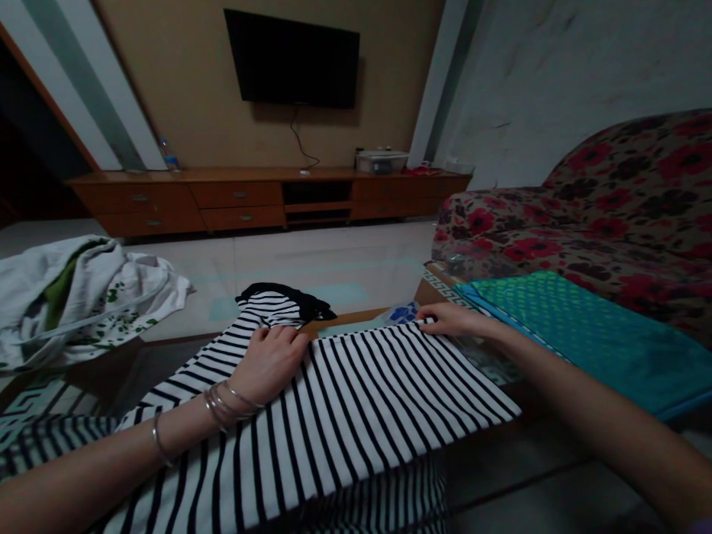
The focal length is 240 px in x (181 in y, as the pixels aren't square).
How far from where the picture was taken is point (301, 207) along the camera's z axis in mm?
1660

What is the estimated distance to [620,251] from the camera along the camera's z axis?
2.798 ft

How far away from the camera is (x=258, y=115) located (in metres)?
1.58

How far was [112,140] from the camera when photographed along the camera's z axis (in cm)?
131.0

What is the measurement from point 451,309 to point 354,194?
5.180 feet

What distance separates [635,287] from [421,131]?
6.436ft

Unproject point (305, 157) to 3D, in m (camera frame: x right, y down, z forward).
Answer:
(-0.377, -1.055, 1.791)

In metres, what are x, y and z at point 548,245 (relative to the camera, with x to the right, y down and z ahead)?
(0.661, -0.093, 0.865)

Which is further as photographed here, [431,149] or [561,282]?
[431,149]

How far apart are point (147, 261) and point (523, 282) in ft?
2.61

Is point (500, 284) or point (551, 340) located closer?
point (551, 340)

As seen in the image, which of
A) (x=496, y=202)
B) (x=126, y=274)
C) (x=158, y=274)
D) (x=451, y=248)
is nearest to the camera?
(x=126, y=274)

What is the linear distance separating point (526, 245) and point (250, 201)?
58.68 inches

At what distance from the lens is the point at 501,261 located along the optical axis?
3.041 feet

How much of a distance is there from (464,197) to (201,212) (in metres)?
1.48

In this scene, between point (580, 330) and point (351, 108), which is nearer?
point (580, 330)

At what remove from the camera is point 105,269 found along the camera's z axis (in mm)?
371

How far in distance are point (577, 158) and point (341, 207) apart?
125.5 centimetres

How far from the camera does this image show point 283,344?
1.000 ft

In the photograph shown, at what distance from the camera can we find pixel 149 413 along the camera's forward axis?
0.782ft

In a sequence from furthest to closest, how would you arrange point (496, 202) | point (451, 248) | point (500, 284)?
point (451, 248), point (496, 202), point (500, 284)

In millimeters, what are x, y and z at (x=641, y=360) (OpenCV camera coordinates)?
(422, 186, 363)

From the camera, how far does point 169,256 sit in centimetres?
180.4
